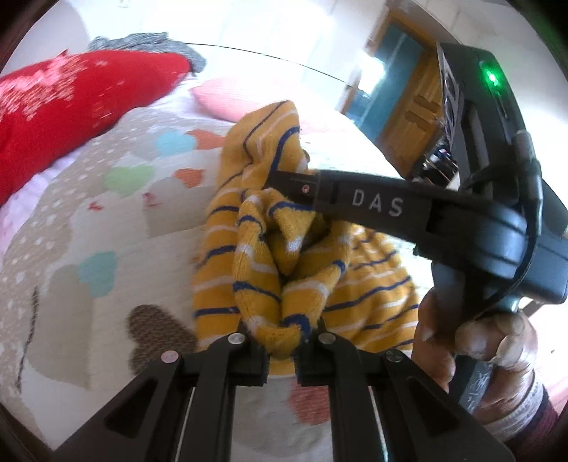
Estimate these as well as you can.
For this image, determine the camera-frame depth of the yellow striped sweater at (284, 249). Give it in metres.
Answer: 0.119 metres
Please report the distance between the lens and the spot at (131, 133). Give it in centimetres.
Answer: 36.1 centimetres
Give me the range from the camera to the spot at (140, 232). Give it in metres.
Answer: 0.232 metres
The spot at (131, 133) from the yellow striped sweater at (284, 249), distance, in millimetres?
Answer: 481 millimetres
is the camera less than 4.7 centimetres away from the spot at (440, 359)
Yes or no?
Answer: No
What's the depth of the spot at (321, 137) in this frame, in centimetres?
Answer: 66.9 centimetres
